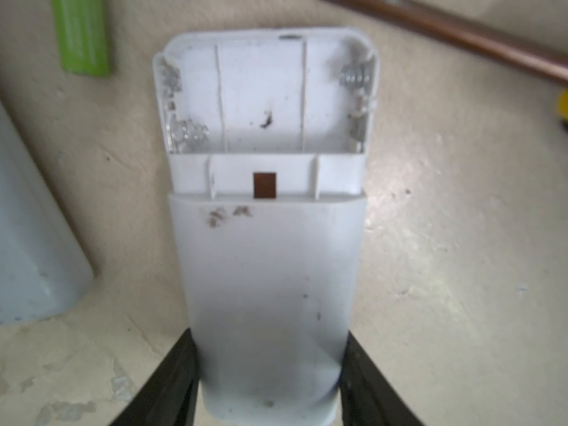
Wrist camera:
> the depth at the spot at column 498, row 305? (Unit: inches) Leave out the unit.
3.9
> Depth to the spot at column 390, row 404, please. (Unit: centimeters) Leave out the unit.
6.6
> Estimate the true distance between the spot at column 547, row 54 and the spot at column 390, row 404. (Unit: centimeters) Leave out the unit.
9.5
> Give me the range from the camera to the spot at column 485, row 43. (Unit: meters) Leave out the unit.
0.065
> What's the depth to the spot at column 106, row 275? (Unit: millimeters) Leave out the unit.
87
